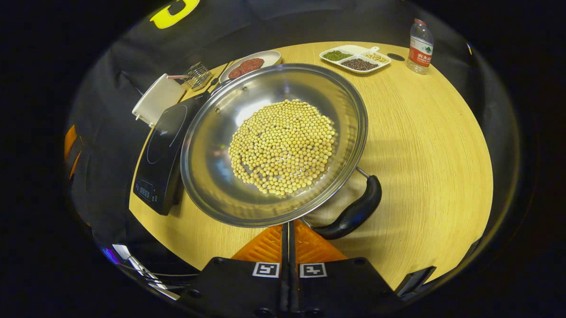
Let me check the distance from the surface at 282,109 to the surface at 371,254. Report lengths in cm. Roughly is fine.
Answer: About 28 centimetres apart.
For this image, is the camera closer to the surface at 370,260 or not, when compared with the surface at 282,109? Write 1 for yes and 0 for no.
Answer: 1
What distance separates the surface at 253,158 from the camera? Report lengths in cm. Roughly is fine.
Answer: I'd say 22 centimetres.
How far from the camera would you say the surface at 192,145 is? Report lengths in cm. Roughly is fine.
Answer: The surface at 192,145 sits about 22 centimetres away.
Which is at less depth: the surface at 176,223 or the surface at 265,53?
Answer: It's the surface at 176,223.
How far is the surface at 371,254 from where the picture was taken? Report lengths in cm. Roughly is fine.
Answer: The surface at 371,254 sits about 13 centimetres away.
